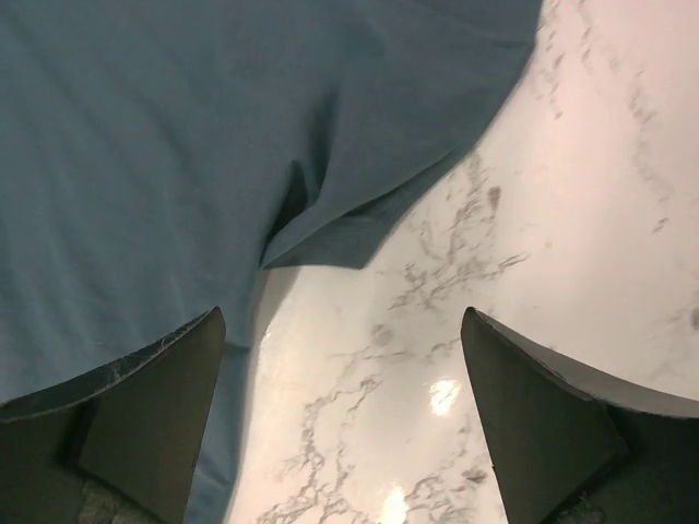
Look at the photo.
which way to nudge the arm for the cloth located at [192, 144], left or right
left

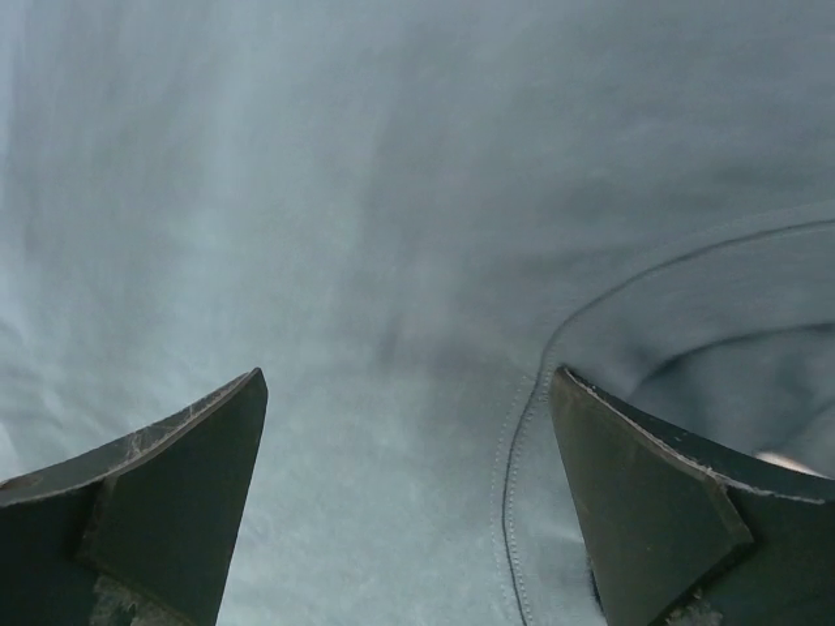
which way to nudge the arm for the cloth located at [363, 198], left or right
left

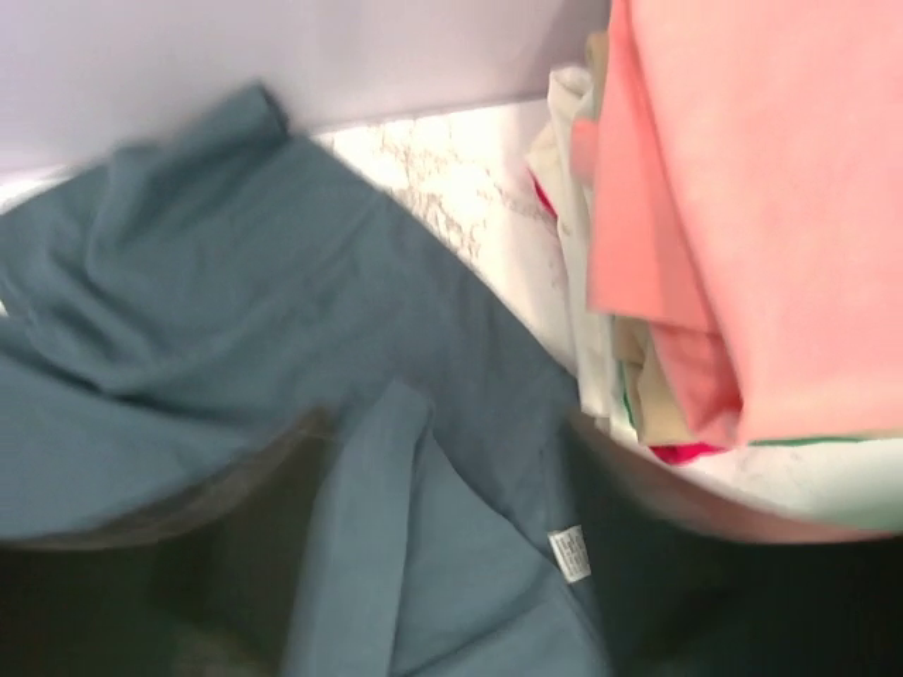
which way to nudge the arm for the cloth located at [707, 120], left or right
right

